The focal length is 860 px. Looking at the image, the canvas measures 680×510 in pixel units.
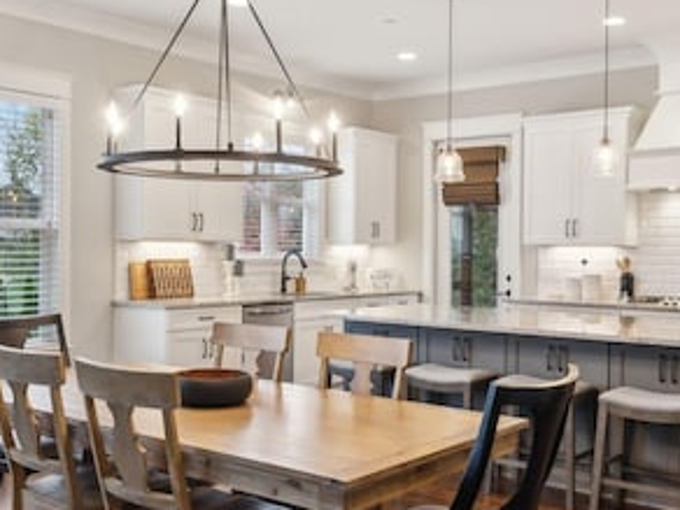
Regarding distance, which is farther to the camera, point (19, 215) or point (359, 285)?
point (359, 285)

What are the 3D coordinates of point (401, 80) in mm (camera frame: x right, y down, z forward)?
(595, -1698, 8364)

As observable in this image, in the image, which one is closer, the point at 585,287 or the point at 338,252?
the point at 585,287

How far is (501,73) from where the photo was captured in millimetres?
7753

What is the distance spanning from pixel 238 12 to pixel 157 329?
7.55ft

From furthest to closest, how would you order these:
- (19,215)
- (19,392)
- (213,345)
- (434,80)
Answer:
(434,80) → (19,215) → (213,345) → (19,392)

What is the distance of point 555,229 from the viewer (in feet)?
23.7

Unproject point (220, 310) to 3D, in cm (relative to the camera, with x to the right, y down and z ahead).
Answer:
(-88, 41, 627)

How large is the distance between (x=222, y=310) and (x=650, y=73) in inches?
153

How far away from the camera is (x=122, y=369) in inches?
94.6

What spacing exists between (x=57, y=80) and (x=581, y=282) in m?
4.30

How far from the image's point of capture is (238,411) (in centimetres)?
299

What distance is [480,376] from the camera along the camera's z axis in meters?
4.61

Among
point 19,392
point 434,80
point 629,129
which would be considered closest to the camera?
point 19,392

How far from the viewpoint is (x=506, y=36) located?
665 cm

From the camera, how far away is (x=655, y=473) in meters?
4.40

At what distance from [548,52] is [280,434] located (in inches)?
213

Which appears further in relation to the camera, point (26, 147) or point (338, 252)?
point (338, 252)

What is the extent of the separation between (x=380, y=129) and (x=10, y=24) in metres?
4.06

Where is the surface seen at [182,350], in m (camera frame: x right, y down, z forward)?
(-1.11, 0.67, 6.01)

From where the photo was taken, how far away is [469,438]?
8.53ft

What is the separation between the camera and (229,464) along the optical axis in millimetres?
2370

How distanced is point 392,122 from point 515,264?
78.6 inches
